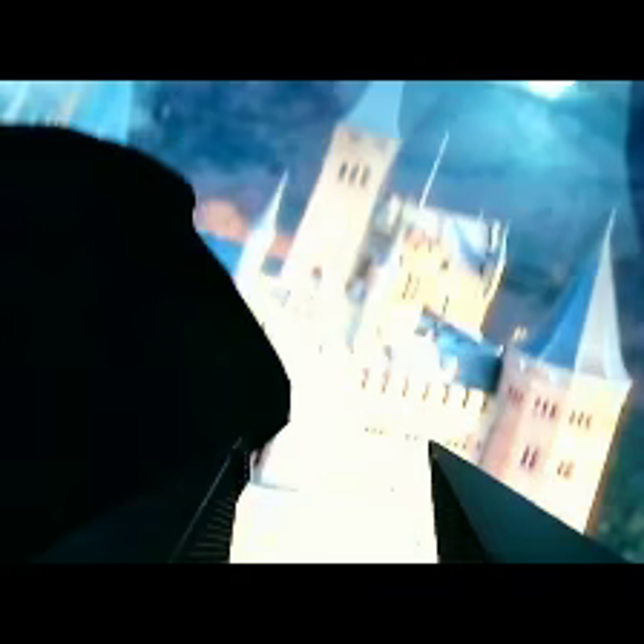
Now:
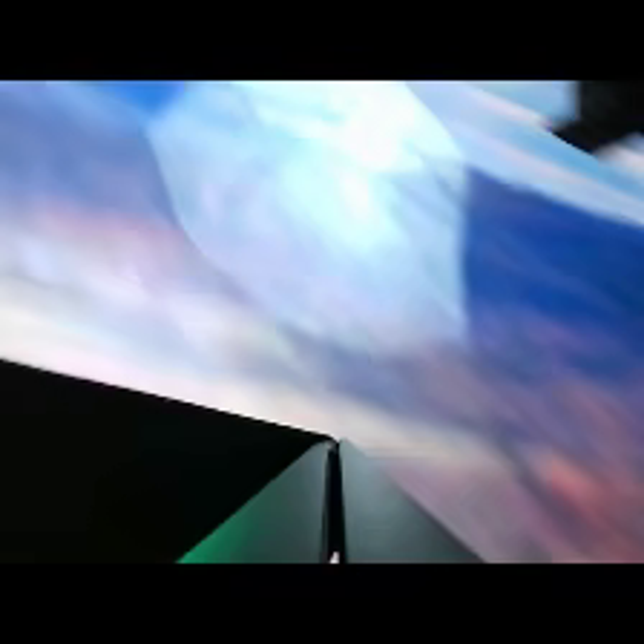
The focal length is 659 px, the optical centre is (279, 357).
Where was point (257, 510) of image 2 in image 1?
on the gripper
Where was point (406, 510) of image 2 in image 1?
on the gripper
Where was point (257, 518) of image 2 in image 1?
on the gripper
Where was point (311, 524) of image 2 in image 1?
on the gripper
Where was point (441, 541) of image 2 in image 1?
on the gripper
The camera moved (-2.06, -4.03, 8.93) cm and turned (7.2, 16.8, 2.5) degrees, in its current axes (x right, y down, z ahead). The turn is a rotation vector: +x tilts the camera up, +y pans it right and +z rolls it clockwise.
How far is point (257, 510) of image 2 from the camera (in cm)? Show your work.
In image 1: it moves with the camera, so can't triangulate
Depth by eye ≈ 12.3 cm
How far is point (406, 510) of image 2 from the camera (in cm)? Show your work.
In image 1: it moves with the camera, so can't triangulate
Depth by eye ≈ 12.3 cm
